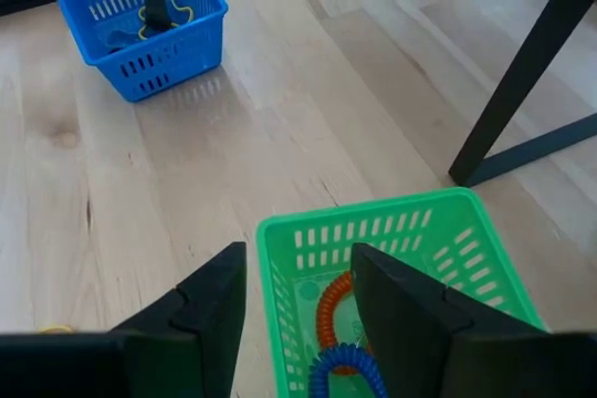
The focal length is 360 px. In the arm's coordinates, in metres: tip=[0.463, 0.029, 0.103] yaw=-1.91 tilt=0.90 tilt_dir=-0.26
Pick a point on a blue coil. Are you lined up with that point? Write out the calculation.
Blue coil: at (345, 354)
Going straight down, the gripper lands at: (307, 329)
Error right in the image: about 0.017 m
Error up in the image: about -0.016 m
Image right, in the arm's axes = (cos(yaw), sin(yaw)) = (cos(-1.91), sin(-1.91)) = (-0.333, -0.943)
Image up, in the arm's axes = (-sin(yaw), cos(yaw)) = (0.943, -0.333)
Move = error right * image right + error up * image up = 0.017 * (-0.333, -0.943) + (-0.016) * (0.943, -0.333) = (-0.021, -0.011) m
Goal = tip + move = (0.463, 0.029) + (-0.021, -0.011) = (0.442, 0.018) m
Length of the move = sqrt((-0.021)^2 + (-0.011)^2) = 0.024 m
Lined up (within 0.02 m)? 0.024 >= 0.02, so no
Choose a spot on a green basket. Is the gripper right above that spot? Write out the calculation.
Green basket: at (431, 228)
Going straight down, the gripper lands at: (307, 329)
Error right in the image: about 0.071 m
Error up in the image: about 0.047 m
Image right, in the arm's axes = (cos(yaw), sin(yaw)) = (cos(-1.91), sin(-1.91)) = (-0.333, -0.943)
Image up, in the arm's axes = (-sin(yaw), cos(yaw)) = (0.943, -0.333)
Move = error right * image right + error up * image up = 0.071 * (-0.333, -0.943) + 0.047 * (0.943, -0.333) = (0.021, -0.083) m
Goal = tip + move = (0.463, 0.029) + (0.021, -0.083) = (0.484, -0.054) m
Length of the move = sqrt(0.021^2 + (-0.083)^2) = 0.086 m
Lined up (within 0.02 m)? 0.086 >= 0.02, so no
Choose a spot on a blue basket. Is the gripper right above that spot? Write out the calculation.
Blue basket: at (154, 62)
Going straight down, the gripper lands at: (307, 329)
Error right in the image: about -0.109 m
Error up in the image: about 0.194 m
Image right, in the arm's axes = (cos(yaw), sin(yaw)) = (cos(-1.91), sin(-1.91)) = (-0.333, -0.943)
Image up, in the arm's axes = (-sin(yaw), cos(yaw)) = (0.943, -0.333)
Move = error right * image right + error up * image up = -0.109 * (-0.333, -0.943) + 0.194 * (0.943, -0.333) = (0.219, 0.038) m
Goal = tip + move = (0.463, 0.029) + (0.219, 0.038) = (0.682, 0.067) m
Length of the move = sqrt(0.219^2 + 0.038^2) = 0.222 m
Lined up (within 0.02 m)? 0.222 >= 0.02, so no
